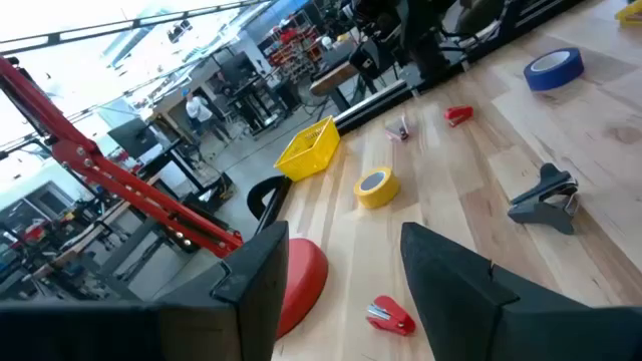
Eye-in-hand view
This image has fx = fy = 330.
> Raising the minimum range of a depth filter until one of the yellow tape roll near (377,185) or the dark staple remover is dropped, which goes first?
the dark staple remover
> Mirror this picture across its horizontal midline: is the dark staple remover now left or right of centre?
right
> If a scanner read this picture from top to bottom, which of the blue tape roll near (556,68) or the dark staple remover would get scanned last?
the dark staple remover
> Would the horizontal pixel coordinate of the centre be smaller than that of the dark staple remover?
yes
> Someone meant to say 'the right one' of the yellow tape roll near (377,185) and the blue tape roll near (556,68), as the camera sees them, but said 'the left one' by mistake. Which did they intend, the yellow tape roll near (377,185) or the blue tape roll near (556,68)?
the blue tape roll
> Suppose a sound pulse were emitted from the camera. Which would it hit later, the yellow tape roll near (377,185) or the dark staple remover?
the yellow tape roll
